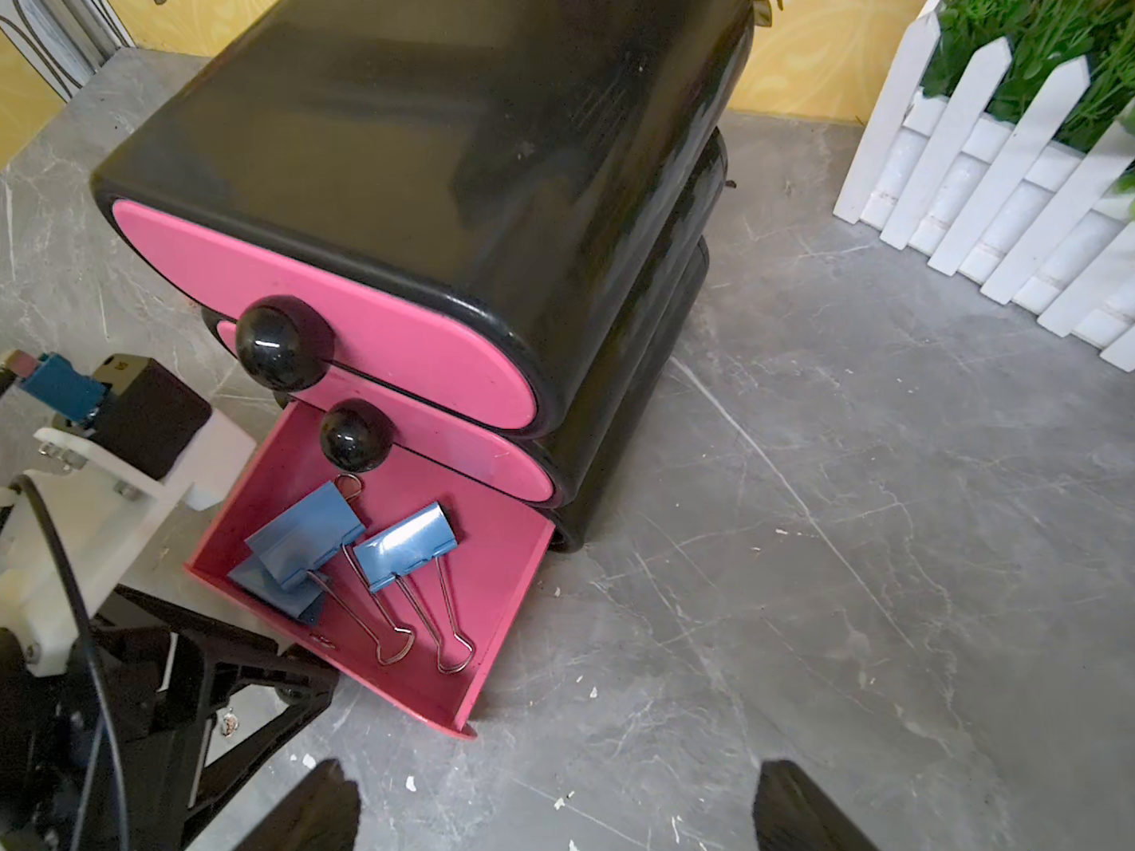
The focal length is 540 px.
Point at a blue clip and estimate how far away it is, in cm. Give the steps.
Position in the image: (420, 536)
Edge pixels: (362, 571), (448, 523)
Apparent size = √((448 - 362)² + (571 - 523)²) = 98 px
Actual size ≈ 5.3 cm
Depth = focal length × actual size / apparent size = 540 × 5.3 / 98 = 29.2 cm
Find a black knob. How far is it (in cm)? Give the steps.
Position in the image: (282, 330)
Edge pixels: (252, 376), (316, 312)
Apparent size = √((316 - 252)² + (376 - 312)²) = 91 px
Actual size ≈ 3.0 cm
Depth = focal length × actual size / apparent size = 540 × 3.0 / 91 = 17.8 cm
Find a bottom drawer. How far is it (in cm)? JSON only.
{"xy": [500, 529], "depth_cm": 30.3}
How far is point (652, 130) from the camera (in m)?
0.20
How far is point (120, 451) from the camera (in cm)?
17.4
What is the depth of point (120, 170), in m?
0.19
